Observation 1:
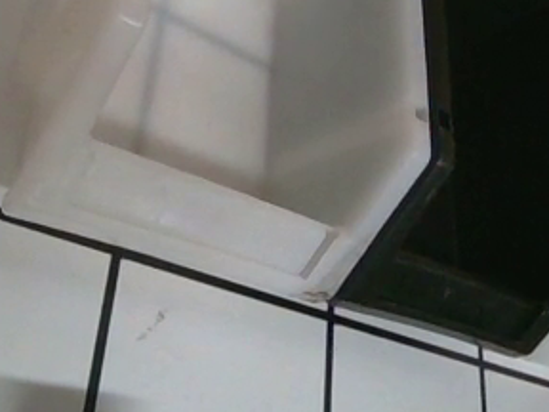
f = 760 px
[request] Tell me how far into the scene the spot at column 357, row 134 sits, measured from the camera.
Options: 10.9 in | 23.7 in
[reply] 10.9 in
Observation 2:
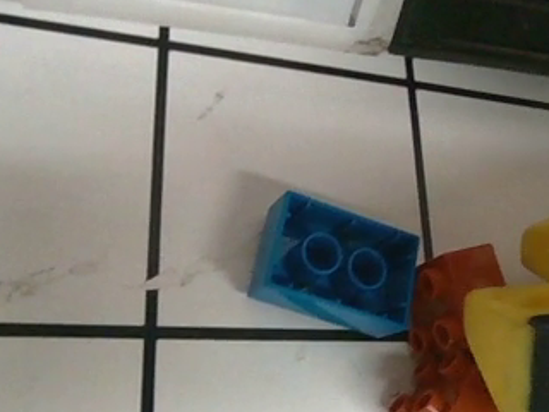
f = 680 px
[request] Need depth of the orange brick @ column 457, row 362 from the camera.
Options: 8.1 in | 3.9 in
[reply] 8.1 in
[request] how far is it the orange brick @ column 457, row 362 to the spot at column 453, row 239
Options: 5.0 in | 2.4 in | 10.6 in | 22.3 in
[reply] 2.4 in
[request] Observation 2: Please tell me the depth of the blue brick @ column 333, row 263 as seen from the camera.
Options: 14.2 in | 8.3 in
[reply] 8.3 in
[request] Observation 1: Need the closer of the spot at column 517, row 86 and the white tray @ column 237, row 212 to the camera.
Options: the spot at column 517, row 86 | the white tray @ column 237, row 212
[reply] the white tray @ column 237, row 212
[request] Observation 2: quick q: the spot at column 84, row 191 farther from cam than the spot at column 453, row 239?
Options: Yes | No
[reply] No
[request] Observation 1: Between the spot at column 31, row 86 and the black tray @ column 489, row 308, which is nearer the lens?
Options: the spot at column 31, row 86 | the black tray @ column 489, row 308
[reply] the spot at column 31, row 86
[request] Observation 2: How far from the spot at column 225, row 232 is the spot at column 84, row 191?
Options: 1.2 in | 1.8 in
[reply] 1.8 in
